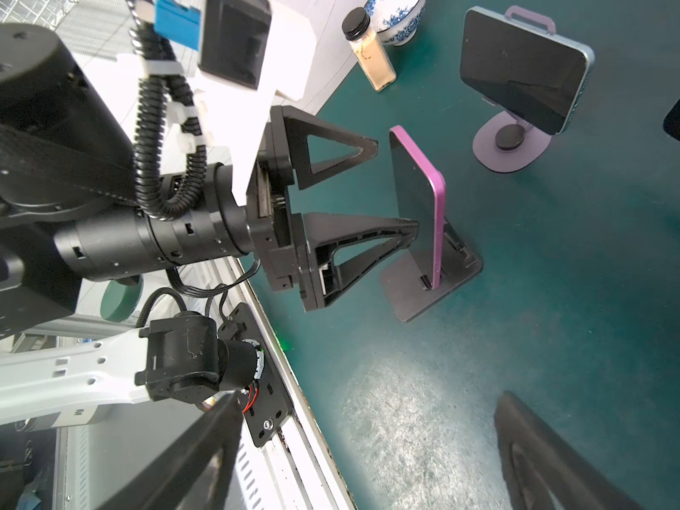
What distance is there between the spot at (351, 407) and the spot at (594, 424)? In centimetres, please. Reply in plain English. Measured in 3D, the distance from the spot at (351, 407) to the spot at (594, 424) is 23.6 centimeters.
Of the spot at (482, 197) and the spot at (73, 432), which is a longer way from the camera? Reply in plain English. Out of the spot at (482, 197) and the spot at (73, 432), the one further from the camera is the spot at (73, 432).
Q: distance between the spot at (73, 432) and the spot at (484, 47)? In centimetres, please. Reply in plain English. The spot at (73, 432) and the spot at (484, 47) sit about 98.8 centimeters from each other.
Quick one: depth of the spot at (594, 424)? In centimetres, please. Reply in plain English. From where the picture was taken, the spot at (594, 424) is about 22.3 centimeters away.
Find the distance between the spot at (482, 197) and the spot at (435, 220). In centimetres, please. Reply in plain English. A straight line from the spot at (482, 197) to the spot at (435, 220) would be 18.4 centimeters long.
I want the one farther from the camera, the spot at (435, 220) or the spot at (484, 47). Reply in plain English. Of the pair the spot at (435, 220) and the spot at (484, 47), the one farther out is the spot at (484, 47).
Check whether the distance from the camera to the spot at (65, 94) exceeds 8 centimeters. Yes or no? yes
